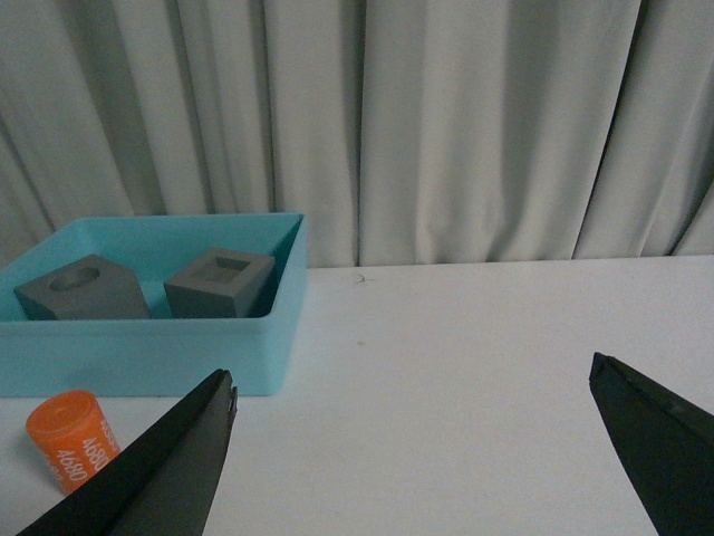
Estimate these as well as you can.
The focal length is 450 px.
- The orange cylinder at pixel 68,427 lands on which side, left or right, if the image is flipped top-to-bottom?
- left
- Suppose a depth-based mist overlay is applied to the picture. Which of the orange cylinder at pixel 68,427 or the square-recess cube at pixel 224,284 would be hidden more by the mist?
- the square-recess cube
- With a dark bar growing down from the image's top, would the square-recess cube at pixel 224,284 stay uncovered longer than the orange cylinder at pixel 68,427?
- no
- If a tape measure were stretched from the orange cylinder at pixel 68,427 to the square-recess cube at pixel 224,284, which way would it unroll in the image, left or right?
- right
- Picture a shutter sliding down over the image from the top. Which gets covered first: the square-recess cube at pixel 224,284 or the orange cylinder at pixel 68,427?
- the square-recess cube
